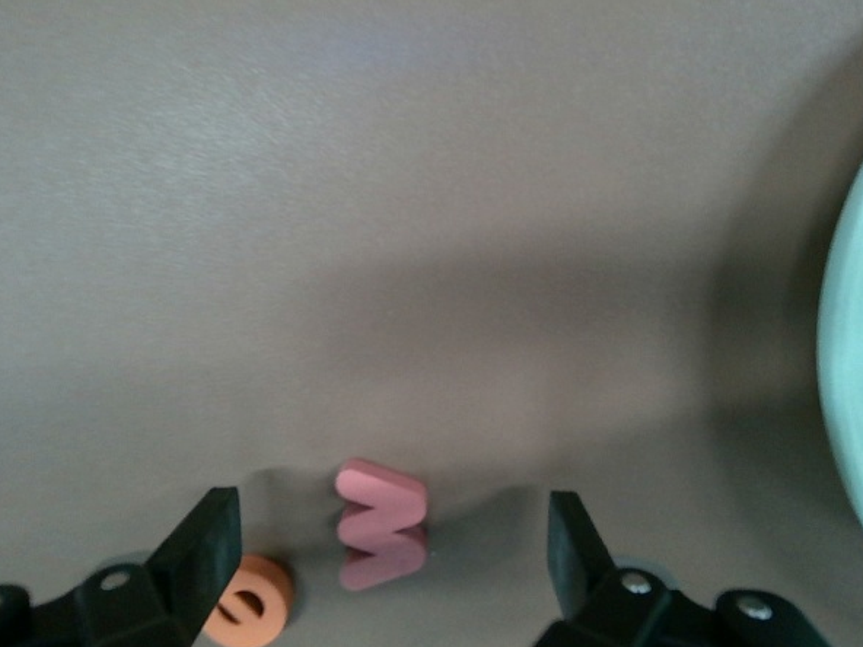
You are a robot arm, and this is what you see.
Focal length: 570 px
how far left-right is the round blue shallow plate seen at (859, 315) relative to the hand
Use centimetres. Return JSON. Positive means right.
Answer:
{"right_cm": 11.0}
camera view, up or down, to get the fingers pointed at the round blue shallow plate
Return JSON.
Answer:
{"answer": "up"}
